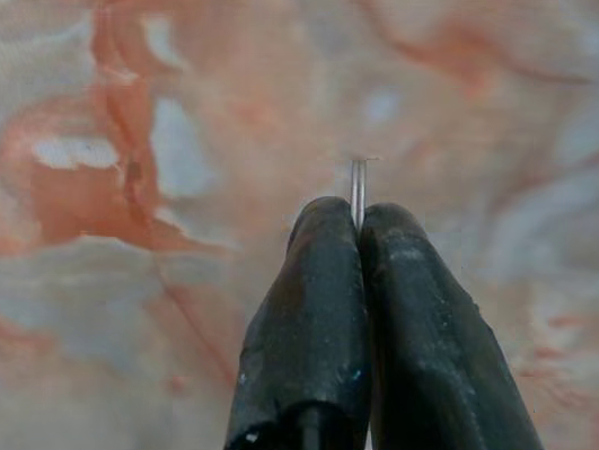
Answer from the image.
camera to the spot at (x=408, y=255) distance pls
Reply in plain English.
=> I'd estimate 0.070 metres.
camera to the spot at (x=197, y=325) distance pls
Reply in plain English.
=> I'd estimate 0.220 metres.
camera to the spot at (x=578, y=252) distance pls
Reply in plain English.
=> I'd estimate 0.230 metres.
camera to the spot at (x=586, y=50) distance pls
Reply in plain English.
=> I'd estimate 0.170 metres.
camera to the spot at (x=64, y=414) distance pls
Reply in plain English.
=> I'd estimate 0.239 metres.
